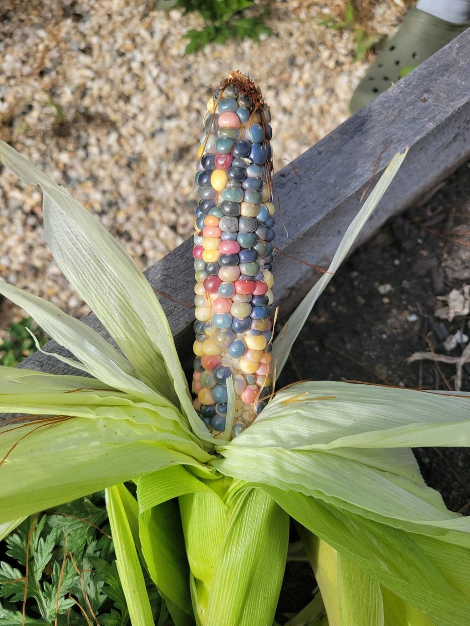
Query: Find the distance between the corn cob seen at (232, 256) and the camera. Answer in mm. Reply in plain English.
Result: Approximately 269 mm.
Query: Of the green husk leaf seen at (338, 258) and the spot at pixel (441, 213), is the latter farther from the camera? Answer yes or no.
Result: yes
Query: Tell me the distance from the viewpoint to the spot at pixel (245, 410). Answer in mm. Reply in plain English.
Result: Maybe 281 mm.
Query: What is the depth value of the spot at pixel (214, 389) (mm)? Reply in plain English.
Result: Maybe 275 mm.
